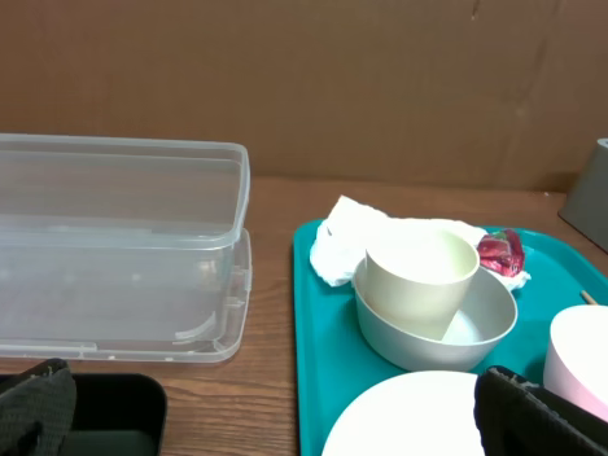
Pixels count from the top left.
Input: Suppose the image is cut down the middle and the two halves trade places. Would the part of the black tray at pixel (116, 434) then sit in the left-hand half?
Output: no
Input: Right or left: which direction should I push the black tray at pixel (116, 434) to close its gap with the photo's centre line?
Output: right
